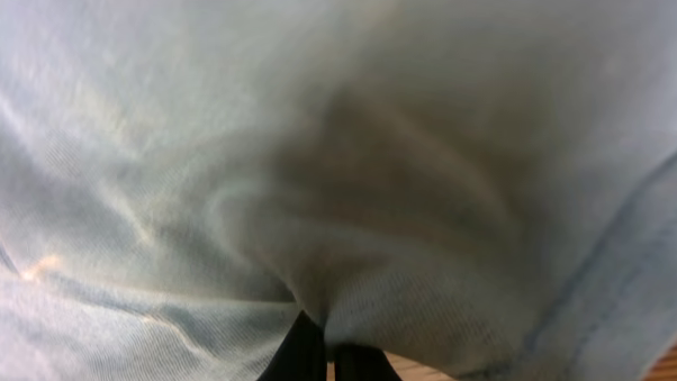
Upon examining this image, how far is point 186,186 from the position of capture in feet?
0.315

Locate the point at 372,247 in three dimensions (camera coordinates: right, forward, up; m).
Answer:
(0.009, 0.093, -0.014)

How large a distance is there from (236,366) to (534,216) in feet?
0.304

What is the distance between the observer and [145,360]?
11.4 centimetres

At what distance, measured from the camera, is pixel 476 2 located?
7.5cm

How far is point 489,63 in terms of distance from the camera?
79 mm

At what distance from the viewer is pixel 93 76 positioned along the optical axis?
92 mm

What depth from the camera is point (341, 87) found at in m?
0.084

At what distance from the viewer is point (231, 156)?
0.303 feet

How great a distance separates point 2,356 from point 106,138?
0.303 ft

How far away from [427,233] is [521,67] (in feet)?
0.141

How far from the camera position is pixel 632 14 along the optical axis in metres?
0.071

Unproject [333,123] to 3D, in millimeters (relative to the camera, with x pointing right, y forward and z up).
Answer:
(-1, 87, 16)

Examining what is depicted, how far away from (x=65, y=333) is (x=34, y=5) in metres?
0.098

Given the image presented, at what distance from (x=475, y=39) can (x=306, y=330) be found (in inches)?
2.76

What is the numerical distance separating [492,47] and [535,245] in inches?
1.95

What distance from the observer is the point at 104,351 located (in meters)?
0.116

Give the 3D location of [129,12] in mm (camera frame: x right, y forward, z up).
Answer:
(-50, 86, 43)
